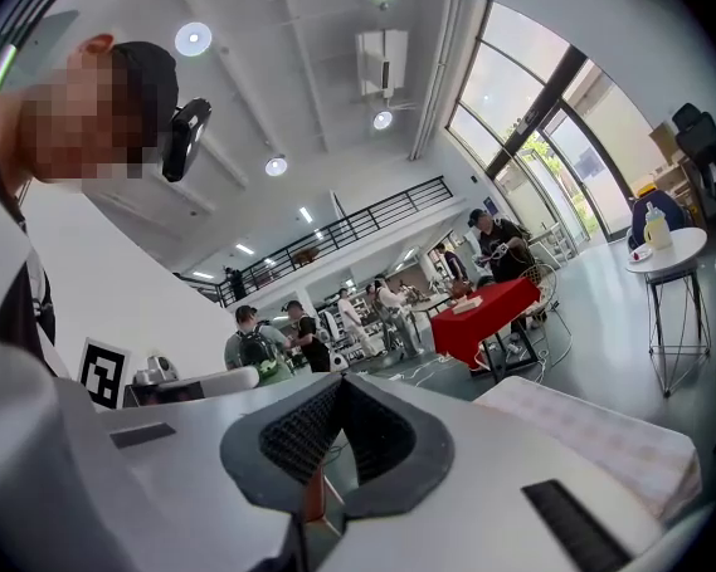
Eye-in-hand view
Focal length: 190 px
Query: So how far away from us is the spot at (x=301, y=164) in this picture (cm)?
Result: 522.5 cm
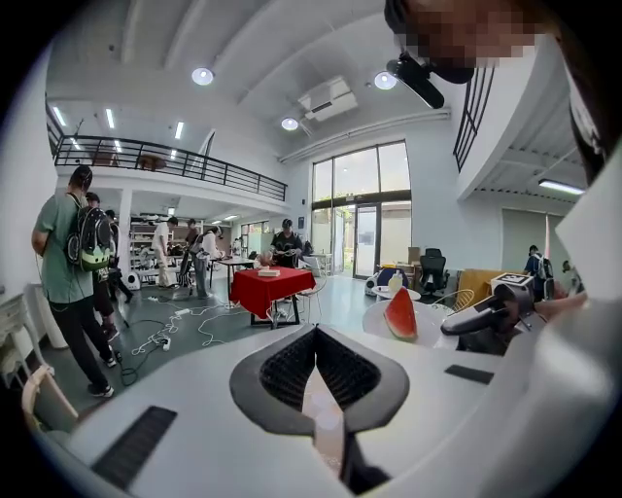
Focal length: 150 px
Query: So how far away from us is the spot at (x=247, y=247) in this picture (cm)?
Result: 739.5 cm
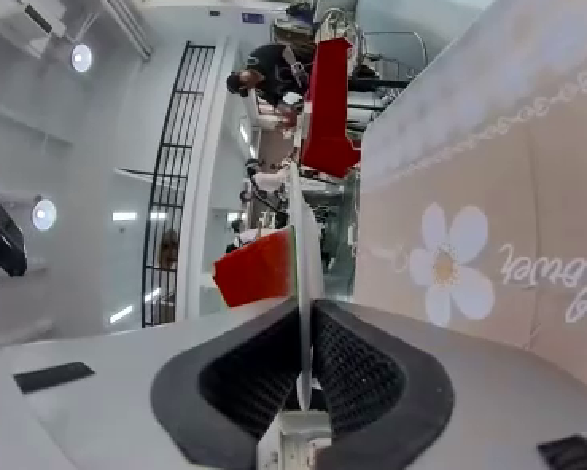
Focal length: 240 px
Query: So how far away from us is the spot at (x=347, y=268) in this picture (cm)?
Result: 292.8 cm
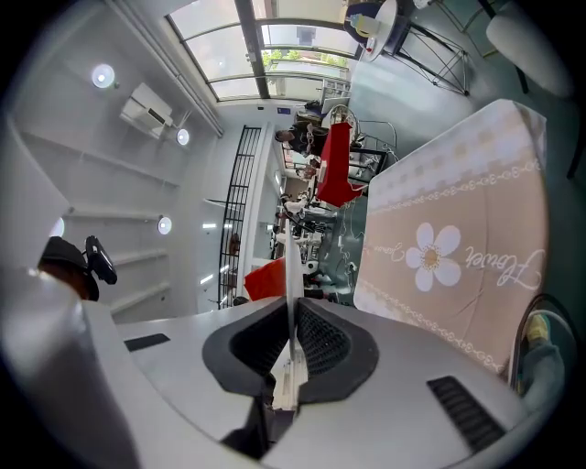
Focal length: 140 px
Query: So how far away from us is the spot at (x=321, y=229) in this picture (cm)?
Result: 435.9 cm
